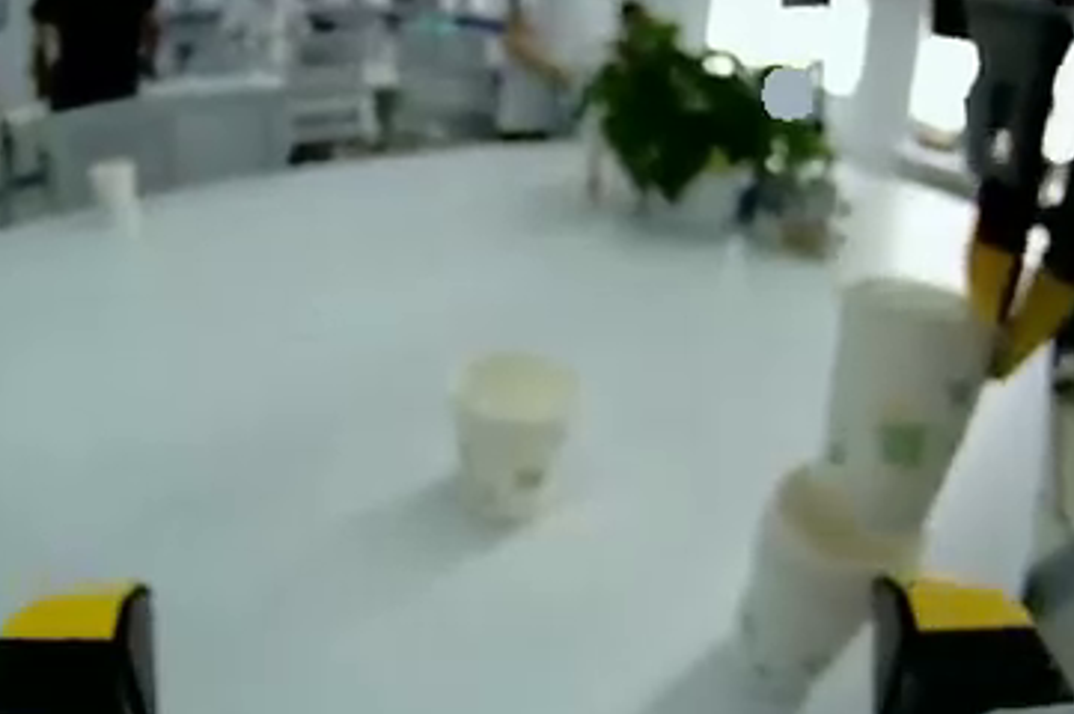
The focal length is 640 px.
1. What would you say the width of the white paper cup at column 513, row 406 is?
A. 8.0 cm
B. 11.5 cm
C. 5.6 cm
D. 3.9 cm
C. 5.6 cm
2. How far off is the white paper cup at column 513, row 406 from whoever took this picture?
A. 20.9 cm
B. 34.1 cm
B. 34.1 cm
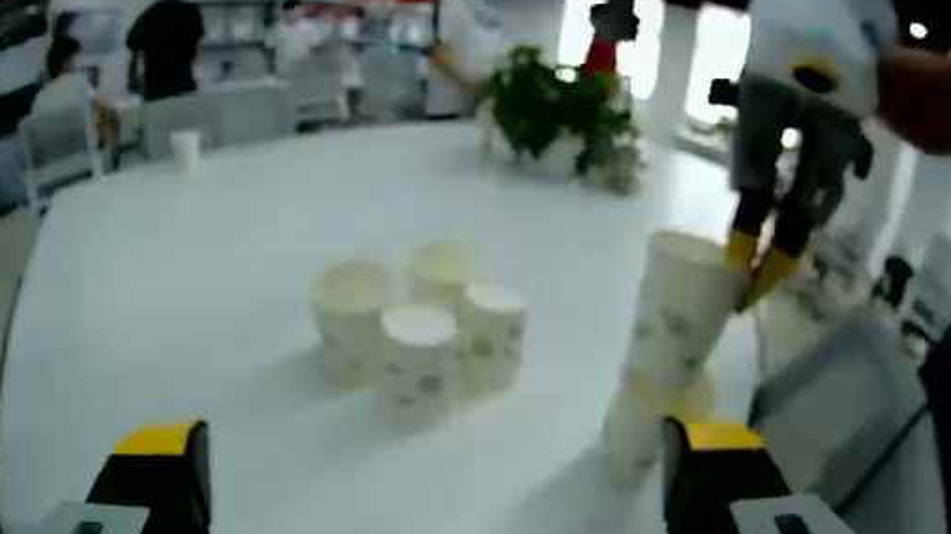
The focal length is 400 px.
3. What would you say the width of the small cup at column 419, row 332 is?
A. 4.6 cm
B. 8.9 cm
A. 4.6 cm
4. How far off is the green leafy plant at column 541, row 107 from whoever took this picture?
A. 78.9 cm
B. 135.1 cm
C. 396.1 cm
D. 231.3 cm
A. 78.9 cm
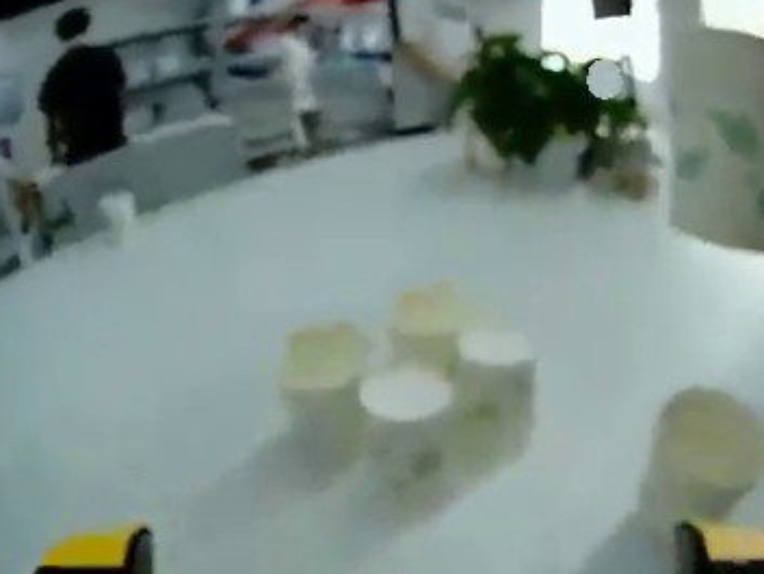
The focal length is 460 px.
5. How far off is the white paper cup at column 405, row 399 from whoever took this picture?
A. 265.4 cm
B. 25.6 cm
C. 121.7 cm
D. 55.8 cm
B. 25.6 cm
